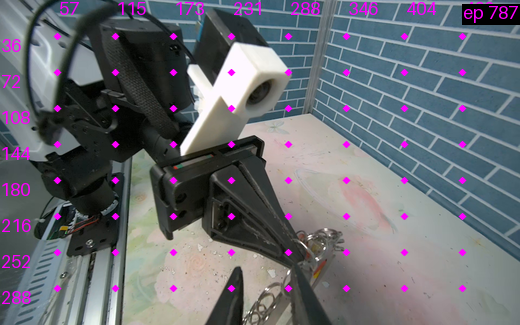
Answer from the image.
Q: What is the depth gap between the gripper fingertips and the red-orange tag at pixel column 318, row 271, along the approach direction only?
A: 19 millimetres.
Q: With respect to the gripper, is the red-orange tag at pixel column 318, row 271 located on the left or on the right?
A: Right.
